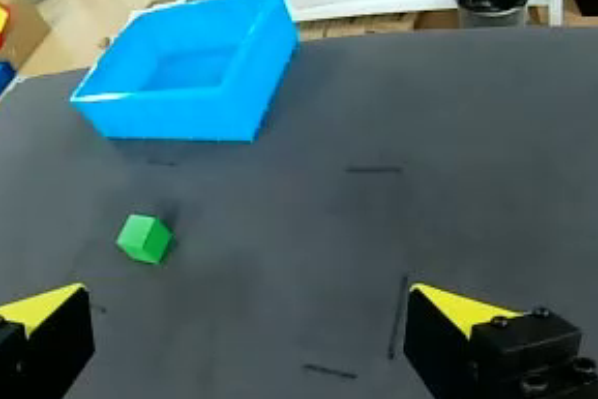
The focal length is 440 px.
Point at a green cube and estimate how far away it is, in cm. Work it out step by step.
Position in the image: (143, 238)
Opposite edges: (120, 227), (170, 249)
Size in pixels = √((170 − 120)² + (249 − 227)²) = 55 px
Real size ≈ 4.7 cm
Depth = focal length × real size / size in pixels = 440 × 4.7 / 55 = 37.6 cm
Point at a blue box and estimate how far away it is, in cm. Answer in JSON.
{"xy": [191, 71], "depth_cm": 54.5}
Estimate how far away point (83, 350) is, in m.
0.108
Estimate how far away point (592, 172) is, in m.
0.253
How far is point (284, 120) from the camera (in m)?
0.419
